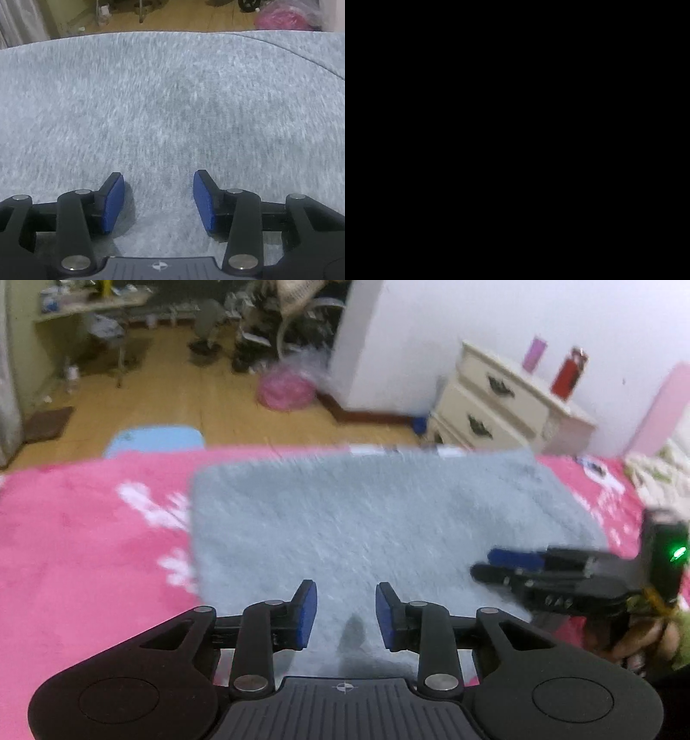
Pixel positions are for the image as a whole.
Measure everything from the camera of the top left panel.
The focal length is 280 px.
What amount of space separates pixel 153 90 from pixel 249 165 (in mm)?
82

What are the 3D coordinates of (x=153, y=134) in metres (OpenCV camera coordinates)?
(-0.011, -0.003, 0.171)

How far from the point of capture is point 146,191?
0.15 m

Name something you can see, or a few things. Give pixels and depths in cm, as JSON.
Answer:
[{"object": "grey garment", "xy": [181, 102], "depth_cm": 17.8}]

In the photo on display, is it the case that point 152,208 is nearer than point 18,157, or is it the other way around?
point 152,208

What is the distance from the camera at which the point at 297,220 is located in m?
0.07

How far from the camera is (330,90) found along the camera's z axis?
0.16 m

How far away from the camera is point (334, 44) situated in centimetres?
17.6

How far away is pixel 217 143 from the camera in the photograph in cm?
15.8

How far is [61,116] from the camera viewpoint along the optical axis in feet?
0.63

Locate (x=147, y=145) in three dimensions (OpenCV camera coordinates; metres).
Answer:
(-0.015, 0.003, 0.167)

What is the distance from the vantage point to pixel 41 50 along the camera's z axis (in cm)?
22.9

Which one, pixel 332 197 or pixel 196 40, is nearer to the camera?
pixel 332 197

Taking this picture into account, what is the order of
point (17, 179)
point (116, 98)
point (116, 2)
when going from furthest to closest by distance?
point (116, 2), point (116, 98), point (17, 179)

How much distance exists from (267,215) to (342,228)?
3.0 centimetres

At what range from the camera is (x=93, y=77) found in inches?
8.32
